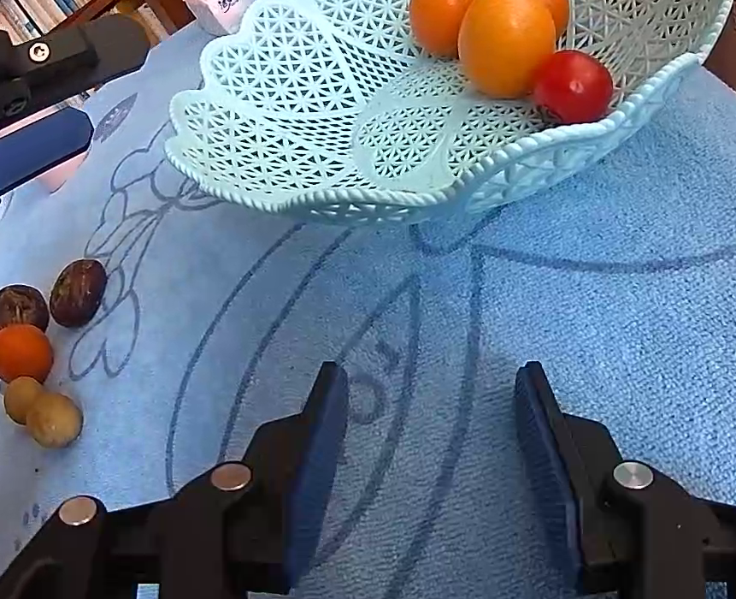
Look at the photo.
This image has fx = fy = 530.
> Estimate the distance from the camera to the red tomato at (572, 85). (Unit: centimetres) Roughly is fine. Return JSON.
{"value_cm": 15}
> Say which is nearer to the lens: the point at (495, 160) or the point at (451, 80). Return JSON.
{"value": "point at (495, 160)"}
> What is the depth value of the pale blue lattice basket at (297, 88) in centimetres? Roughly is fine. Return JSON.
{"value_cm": 23}
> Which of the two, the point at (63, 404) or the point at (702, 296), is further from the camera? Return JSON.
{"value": "point at (63, 404)"}
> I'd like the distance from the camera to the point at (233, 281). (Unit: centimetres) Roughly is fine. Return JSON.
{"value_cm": 21}
